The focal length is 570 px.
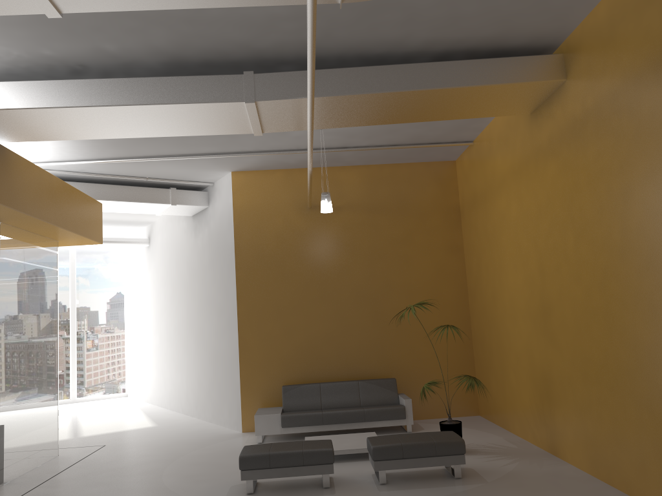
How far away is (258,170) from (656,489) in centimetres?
753

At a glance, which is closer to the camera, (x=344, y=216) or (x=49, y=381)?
(x=49, y=381)

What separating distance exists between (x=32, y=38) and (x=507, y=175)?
19.1 ft

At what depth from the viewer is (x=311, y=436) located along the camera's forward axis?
8.12m

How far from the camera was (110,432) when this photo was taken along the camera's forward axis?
10470 mm

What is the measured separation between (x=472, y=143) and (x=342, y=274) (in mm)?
3077

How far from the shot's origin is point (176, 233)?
12754mm

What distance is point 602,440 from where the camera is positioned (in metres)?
5.67

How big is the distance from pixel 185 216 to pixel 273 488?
7353mm

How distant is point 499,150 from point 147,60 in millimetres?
4848

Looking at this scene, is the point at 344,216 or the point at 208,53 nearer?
the point at 208,53

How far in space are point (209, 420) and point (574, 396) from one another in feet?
22.9

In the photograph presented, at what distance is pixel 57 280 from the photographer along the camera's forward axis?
8.97 metres

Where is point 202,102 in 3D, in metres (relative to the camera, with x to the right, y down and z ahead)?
(-1.30, -1.47, 5.80)

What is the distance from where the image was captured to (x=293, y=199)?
33.3 feet

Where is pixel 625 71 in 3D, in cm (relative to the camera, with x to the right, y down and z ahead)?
(253, -152, 492)

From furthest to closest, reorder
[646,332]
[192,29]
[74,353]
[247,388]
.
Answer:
[74,353] → [247,388] → [192,29] → [646,332]

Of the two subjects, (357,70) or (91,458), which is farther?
(91,458)

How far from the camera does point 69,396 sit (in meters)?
15.5

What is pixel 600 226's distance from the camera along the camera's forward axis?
5.48 m

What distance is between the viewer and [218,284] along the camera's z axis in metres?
10.6

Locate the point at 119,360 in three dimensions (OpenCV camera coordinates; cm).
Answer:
(-603, 322, 1637)

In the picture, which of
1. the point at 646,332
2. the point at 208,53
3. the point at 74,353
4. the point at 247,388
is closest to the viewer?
the point at 646,332
